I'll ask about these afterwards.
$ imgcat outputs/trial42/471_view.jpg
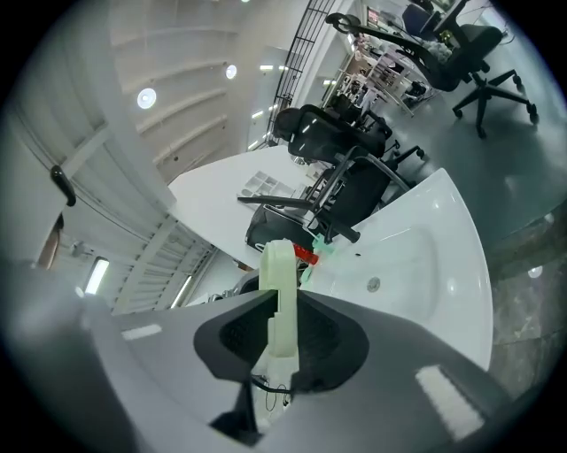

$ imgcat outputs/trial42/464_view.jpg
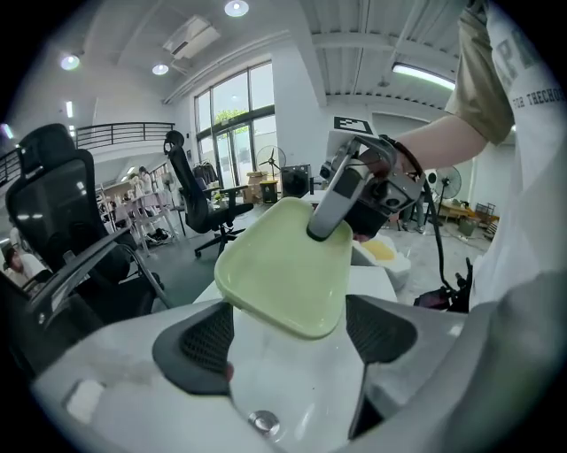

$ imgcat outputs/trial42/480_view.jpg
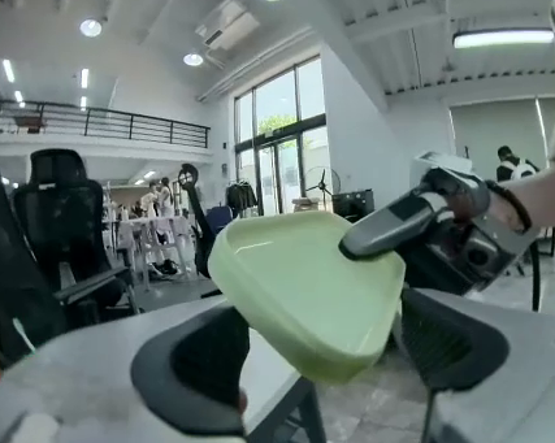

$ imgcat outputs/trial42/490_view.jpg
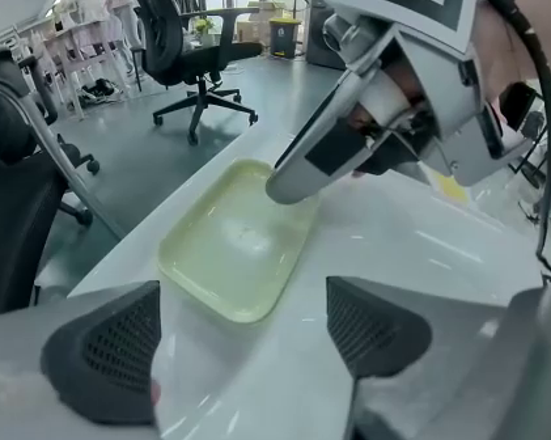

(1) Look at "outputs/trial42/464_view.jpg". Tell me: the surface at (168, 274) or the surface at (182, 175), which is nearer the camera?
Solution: The surface at (182, 175)
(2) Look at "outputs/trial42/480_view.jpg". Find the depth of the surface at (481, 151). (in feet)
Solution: 5.8 feet
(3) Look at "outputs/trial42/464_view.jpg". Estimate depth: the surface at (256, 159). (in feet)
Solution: 11.7 feet
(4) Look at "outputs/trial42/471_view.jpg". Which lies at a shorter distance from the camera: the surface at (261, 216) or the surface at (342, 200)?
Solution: The surface at (342, 200)
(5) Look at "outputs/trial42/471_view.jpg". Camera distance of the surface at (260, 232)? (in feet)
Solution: 5.2 feet
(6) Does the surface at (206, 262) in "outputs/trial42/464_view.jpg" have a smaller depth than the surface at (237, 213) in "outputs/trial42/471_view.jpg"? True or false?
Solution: True
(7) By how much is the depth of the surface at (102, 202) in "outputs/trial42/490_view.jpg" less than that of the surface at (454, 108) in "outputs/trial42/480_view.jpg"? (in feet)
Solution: 4.0 feet
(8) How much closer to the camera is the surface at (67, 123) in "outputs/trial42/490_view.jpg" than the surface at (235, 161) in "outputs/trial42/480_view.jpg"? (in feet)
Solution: 15.6 feet
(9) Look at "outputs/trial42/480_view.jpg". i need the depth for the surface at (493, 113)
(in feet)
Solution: 4.9 feet
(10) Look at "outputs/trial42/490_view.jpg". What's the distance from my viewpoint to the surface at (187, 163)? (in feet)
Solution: 2.8 feet
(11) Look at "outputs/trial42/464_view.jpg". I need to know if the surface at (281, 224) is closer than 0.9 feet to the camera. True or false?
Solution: True
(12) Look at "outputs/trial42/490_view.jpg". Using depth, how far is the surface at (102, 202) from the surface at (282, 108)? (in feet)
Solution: 4.0 feet
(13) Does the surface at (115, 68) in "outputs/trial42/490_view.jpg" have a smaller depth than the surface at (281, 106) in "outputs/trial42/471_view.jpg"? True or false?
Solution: True
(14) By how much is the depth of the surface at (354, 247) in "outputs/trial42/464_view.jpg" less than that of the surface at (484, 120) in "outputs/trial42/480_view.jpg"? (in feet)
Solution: 1.8 feet
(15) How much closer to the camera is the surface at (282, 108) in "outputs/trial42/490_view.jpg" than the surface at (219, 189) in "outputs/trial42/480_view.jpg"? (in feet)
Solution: 15.6 feet
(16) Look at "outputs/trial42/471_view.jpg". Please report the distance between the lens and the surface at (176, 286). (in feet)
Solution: 10.2 feet
